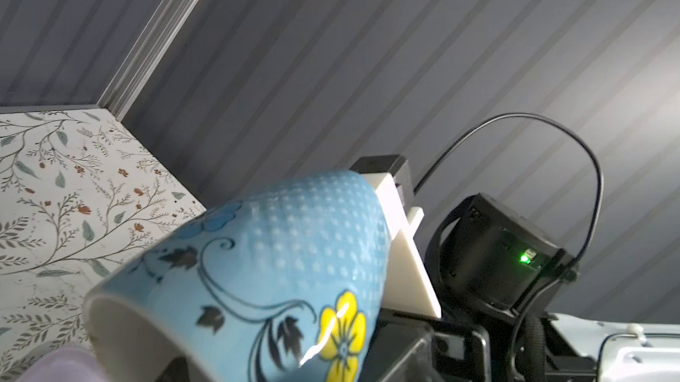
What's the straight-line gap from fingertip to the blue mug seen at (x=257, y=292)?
0.9 in.

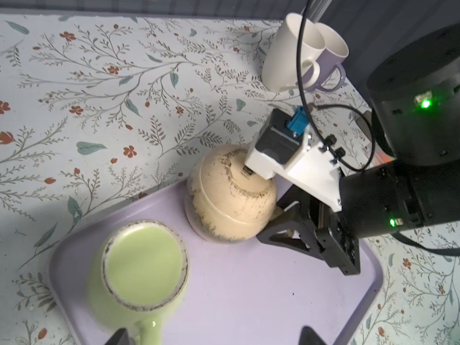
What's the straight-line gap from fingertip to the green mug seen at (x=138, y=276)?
3.2 in.

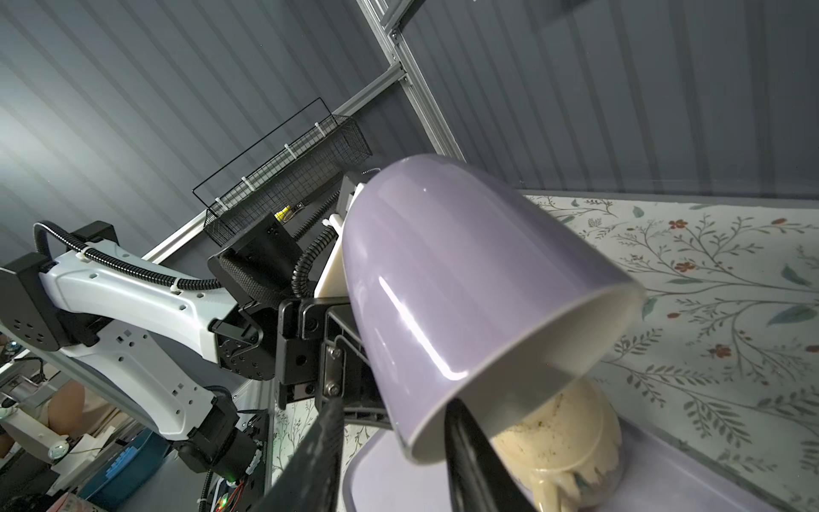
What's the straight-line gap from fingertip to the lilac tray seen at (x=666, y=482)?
10.5 in.

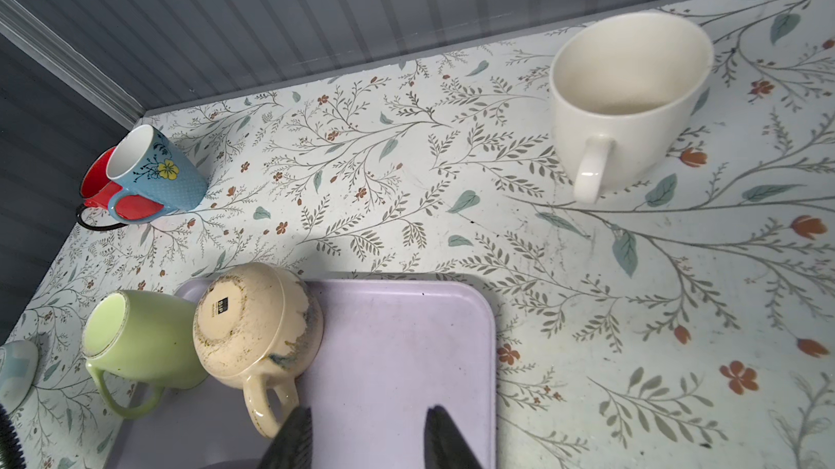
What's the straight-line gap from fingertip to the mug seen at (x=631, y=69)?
11.4 in.

